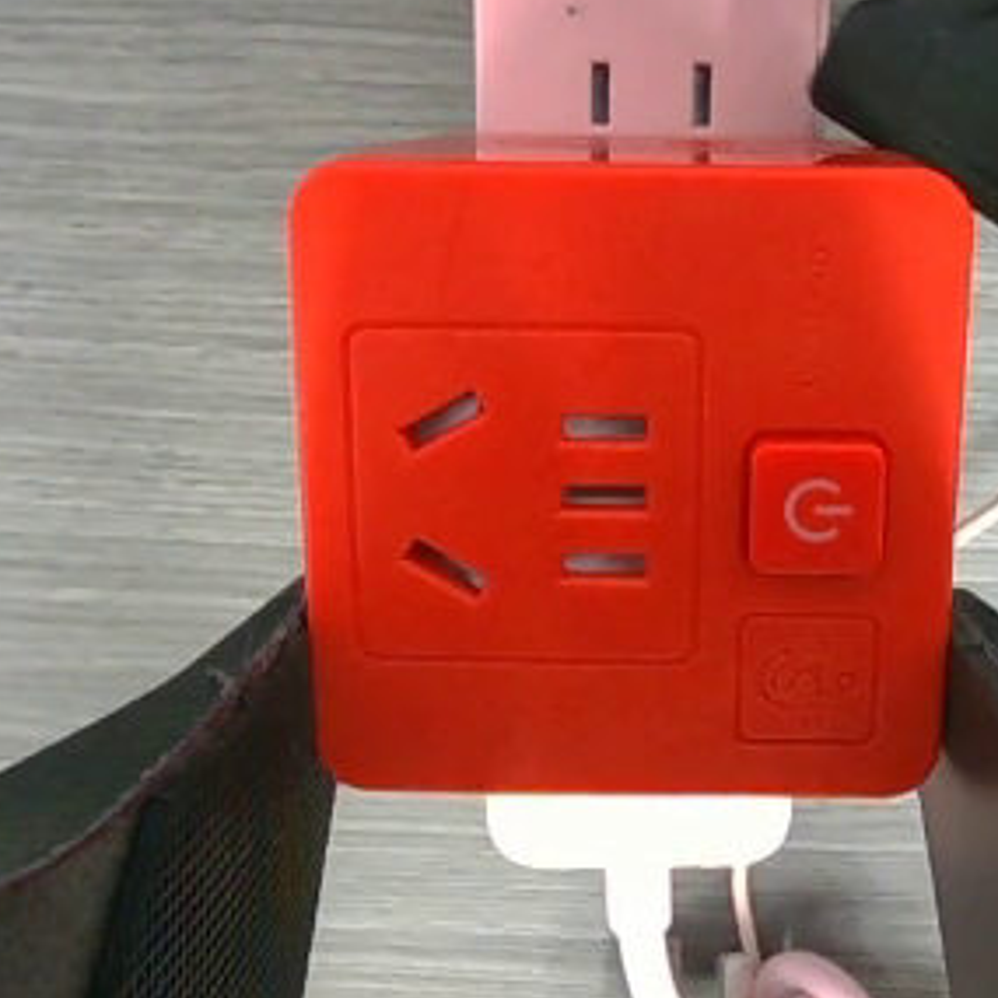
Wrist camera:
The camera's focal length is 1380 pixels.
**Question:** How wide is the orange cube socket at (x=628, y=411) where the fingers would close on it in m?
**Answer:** 0.057 meters.

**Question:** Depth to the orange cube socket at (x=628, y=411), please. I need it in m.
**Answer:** 0.119 meters.

